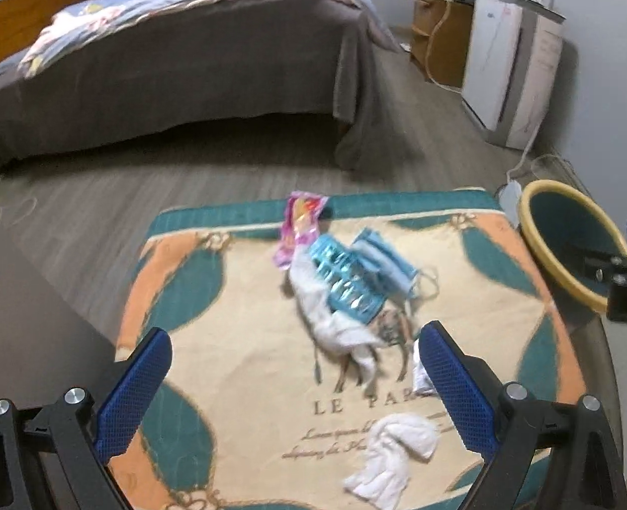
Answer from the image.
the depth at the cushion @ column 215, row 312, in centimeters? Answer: 31.0 cm
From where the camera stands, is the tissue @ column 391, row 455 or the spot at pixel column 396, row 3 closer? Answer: the tissue @ column 391, row 455
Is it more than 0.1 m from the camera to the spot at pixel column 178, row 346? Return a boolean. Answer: true
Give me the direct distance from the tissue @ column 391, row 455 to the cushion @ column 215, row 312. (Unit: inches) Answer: 8.7 in
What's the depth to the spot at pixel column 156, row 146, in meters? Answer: 0.955 m
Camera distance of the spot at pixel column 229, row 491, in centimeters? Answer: 19.5 cm
